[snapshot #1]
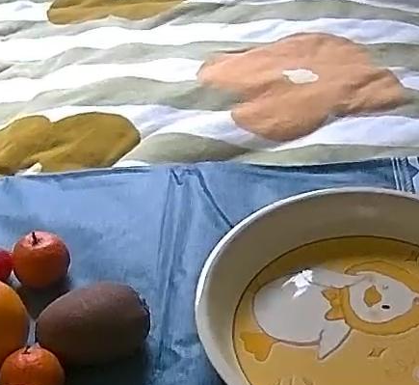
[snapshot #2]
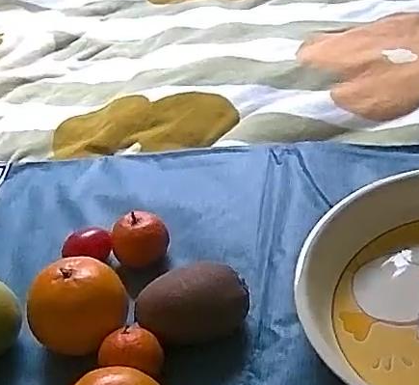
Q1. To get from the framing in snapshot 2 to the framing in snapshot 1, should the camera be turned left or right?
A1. right

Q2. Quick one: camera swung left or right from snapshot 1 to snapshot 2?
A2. left

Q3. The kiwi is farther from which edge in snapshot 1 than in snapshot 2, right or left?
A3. right

